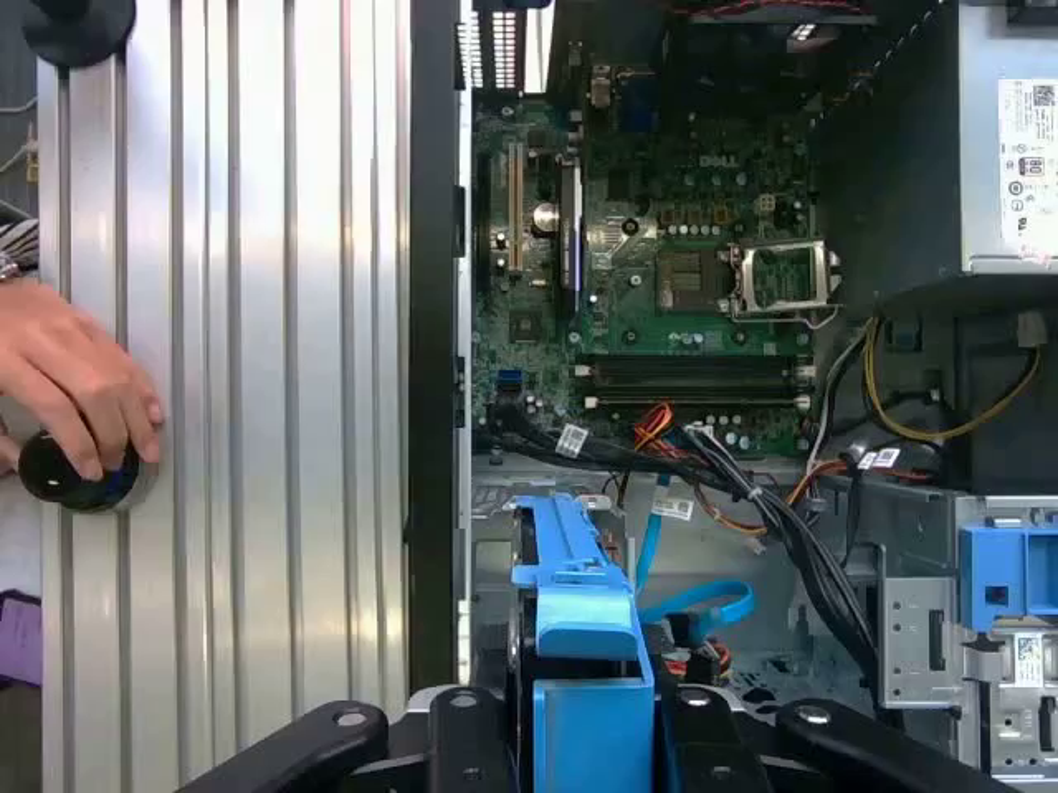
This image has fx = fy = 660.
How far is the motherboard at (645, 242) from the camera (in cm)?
43.9
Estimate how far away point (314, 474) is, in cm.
45.9
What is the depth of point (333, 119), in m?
0.465
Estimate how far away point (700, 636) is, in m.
0.326
